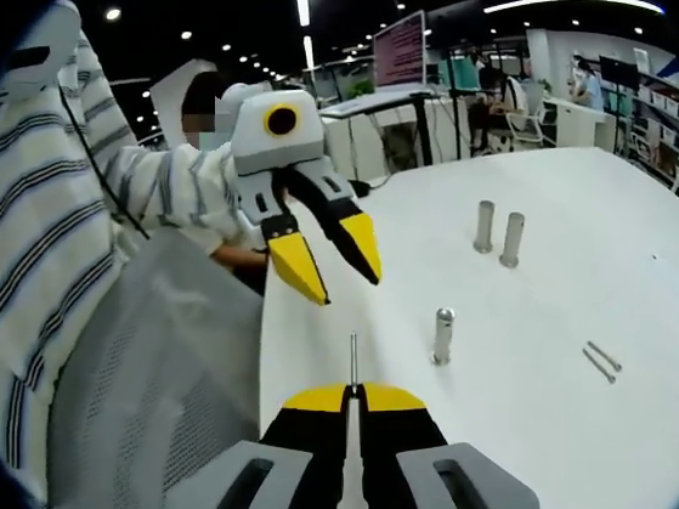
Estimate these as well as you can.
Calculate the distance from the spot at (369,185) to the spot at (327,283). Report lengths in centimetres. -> 27.4 centimetres
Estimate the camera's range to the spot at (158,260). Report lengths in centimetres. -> 23.4 centimetres
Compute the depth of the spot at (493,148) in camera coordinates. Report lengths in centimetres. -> 205.4 centimetres
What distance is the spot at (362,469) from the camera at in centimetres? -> 14.1 centimetres
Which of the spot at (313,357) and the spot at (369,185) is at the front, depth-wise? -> the spot at (313,357)
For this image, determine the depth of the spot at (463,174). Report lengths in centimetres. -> 48.7 centimetres
